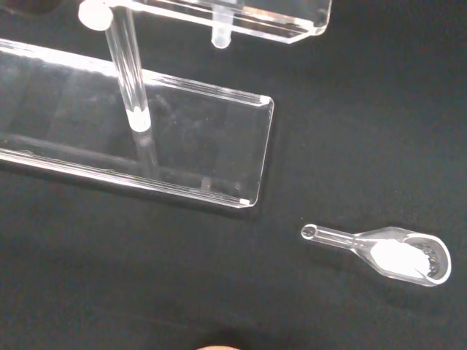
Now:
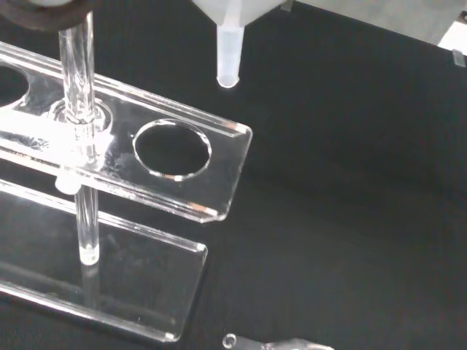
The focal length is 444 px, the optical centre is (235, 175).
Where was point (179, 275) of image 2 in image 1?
[245, 134]
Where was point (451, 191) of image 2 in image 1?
out of view
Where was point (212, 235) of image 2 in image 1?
[277, 85]
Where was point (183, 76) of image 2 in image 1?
out of view
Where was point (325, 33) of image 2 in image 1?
out of view
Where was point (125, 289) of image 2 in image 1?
[187, 156]
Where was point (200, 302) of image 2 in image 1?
[272, 162]
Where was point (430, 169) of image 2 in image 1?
out of view
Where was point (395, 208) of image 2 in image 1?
out of view
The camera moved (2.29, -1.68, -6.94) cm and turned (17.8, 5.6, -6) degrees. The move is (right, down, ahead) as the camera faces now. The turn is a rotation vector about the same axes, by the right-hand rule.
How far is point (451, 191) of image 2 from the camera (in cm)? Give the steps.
Match in image 1: out of view, so can't triangulate
Estimated depth ≈ 57.8 cm
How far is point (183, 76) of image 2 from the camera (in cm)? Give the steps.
Match in image 1: out of view, so can't triangulate
Estimated depth ≈ 59.3 cm
